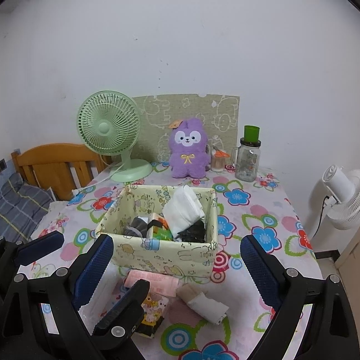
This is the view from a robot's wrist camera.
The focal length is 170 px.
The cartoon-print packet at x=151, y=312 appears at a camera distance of 0.19 m.
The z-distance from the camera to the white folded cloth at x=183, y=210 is 0.32 m.
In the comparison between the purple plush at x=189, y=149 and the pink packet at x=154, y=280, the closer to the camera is the pink packet.
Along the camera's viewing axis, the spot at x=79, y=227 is 0.38 m out.
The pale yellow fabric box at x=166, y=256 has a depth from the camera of 0.24 m.
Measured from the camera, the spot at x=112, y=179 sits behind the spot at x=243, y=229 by 0.24 m.
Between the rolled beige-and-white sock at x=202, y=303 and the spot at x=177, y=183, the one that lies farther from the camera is the spot at x=177, y=183.
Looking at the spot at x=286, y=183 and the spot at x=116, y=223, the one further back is the spot at x=286, y=183.
